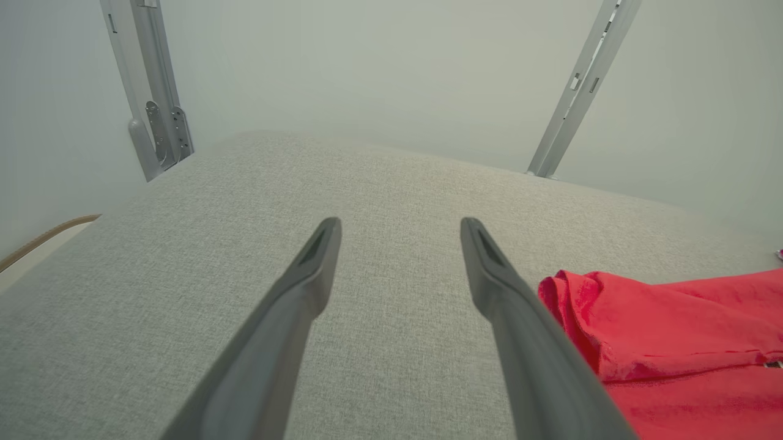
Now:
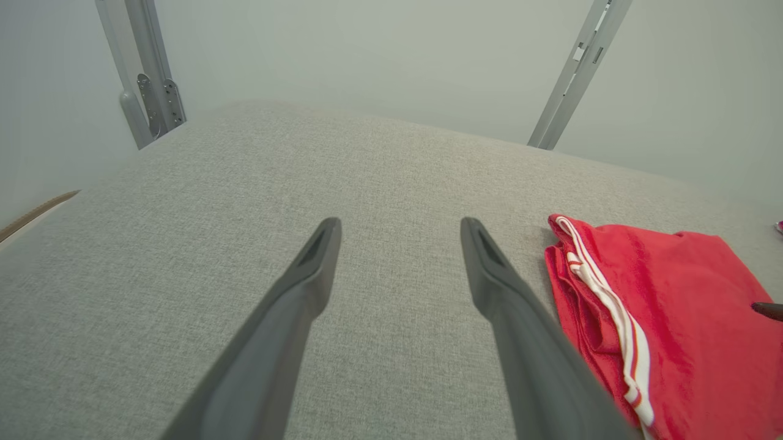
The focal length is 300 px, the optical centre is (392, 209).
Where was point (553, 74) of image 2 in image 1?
[551, 102]
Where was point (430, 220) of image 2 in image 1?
[435, 255]
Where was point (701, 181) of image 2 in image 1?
[701, 205]
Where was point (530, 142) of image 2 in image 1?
[529, 168]
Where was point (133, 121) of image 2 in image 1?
[141, 147]
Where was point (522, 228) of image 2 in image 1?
[526, 262]
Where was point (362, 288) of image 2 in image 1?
[369, 328]
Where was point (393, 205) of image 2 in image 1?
[398, 240]
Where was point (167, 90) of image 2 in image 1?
[175, 117]
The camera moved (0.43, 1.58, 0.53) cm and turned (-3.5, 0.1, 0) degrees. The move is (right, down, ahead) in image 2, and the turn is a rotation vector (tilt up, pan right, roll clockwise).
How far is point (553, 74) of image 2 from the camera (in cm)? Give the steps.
Same point in image 1: (551, 102)
Lens distortion: small
Corrected for the turn = (551, 102) rotated by (3.5, -0.1, 0) degrees = (554, 81)
Disparity in y = 81 - 74 = 7 px, too small to triangulate
Depth ≈ 69.0 cm
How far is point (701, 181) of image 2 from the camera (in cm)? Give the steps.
Same point in image 1: (701, 205)
Lens distortion: too large to triangulate
Depth ≈ 79.3 cm
